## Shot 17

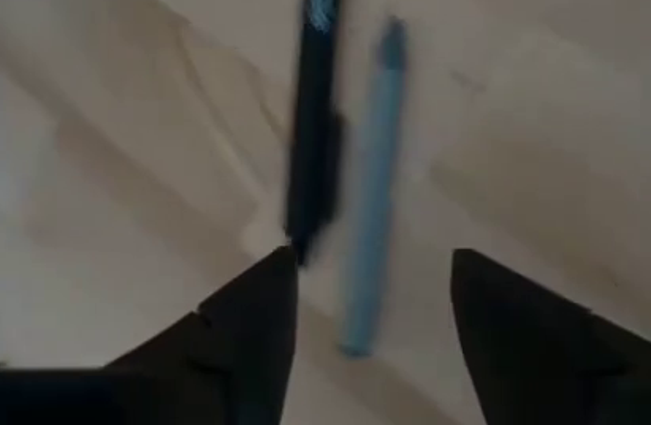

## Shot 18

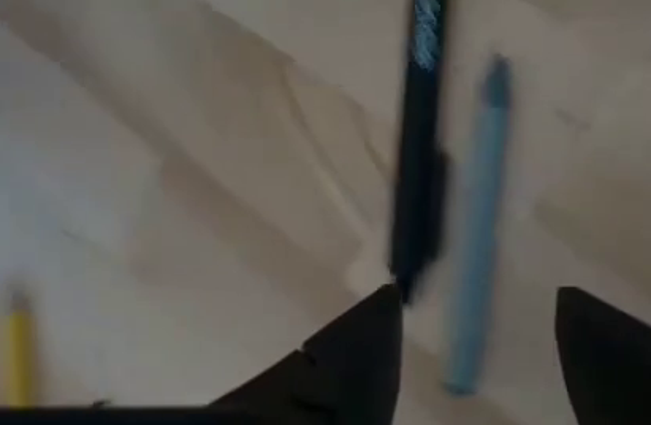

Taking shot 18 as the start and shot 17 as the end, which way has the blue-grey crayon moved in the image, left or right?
Left
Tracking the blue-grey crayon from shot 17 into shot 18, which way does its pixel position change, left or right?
Right
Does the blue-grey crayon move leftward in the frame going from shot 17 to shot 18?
No
